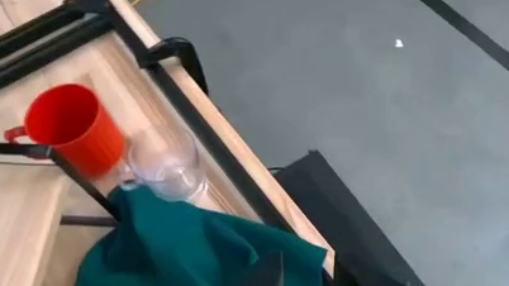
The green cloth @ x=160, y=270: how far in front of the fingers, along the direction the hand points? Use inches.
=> roughly 11.6 in
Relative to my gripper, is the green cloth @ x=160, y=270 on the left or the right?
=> left
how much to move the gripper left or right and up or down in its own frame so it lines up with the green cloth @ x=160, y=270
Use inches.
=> left: 5.3 in; down: 7.0 in
